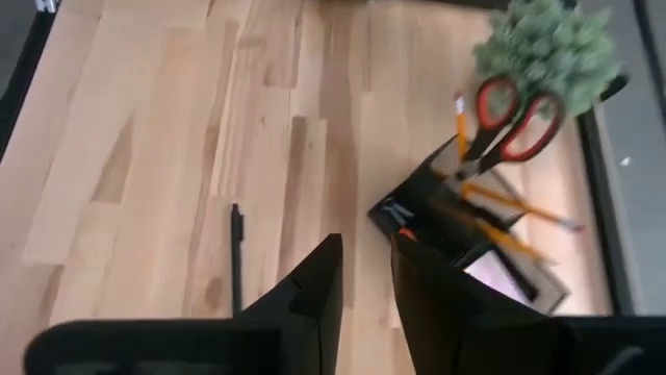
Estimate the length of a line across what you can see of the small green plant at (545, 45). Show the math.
Real span ≈ 14.2 cm
Endpoints: (491, 24), (616, 74)
Span in the image = √((616 − 491)² + (74 − 24)²) = 135 px
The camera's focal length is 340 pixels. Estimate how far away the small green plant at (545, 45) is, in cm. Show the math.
Depth = focal length × real span ÷ span in the image = 340 × 14.2 ÷ 135 = 35.8 cm
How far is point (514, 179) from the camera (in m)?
0.442
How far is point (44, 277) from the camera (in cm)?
34.0
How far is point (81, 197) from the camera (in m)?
0.368
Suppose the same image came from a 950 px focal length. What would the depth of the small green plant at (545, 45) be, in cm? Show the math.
Depth = focal length × real span ÷ span in the image = 950 × 14.2 ÷ 135 = 99.9 cm
